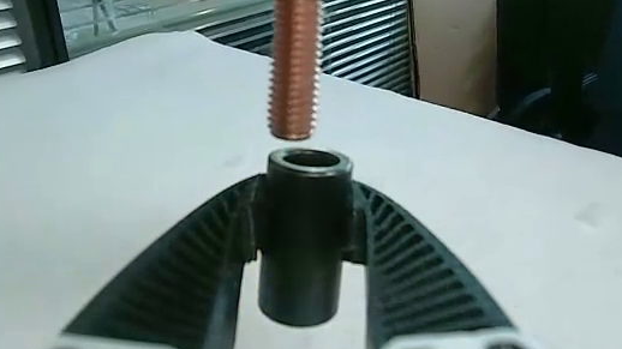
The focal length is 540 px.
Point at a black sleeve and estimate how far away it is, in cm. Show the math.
Position in the image: (303, 239)
Endpoints: (304, 149), (304, 326)
Span in pixels = 326 - 149 = 177 px
True span ≈ 4.2 cm
Distance = focal length * true span / span in pixels = 540 * 4.2 / 177 = 12.8 cm
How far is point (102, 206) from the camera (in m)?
0.430
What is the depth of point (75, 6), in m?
0.860
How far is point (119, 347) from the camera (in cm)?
7.5
